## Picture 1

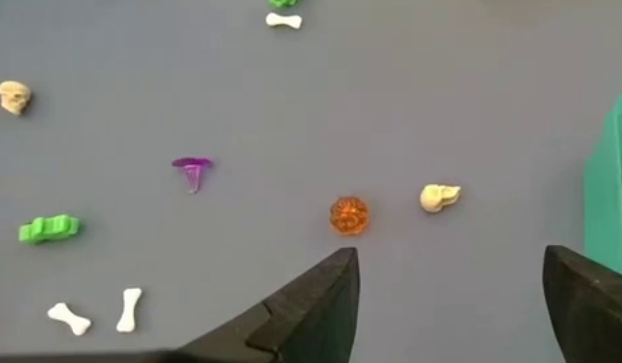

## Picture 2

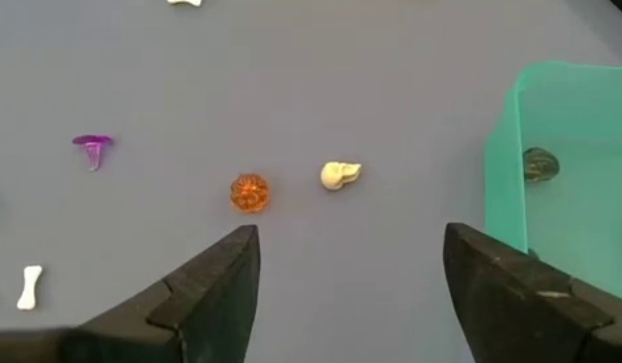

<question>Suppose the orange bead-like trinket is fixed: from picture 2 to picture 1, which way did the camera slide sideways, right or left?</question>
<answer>left</answer>
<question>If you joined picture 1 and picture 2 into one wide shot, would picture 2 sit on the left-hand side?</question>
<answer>no</answer>
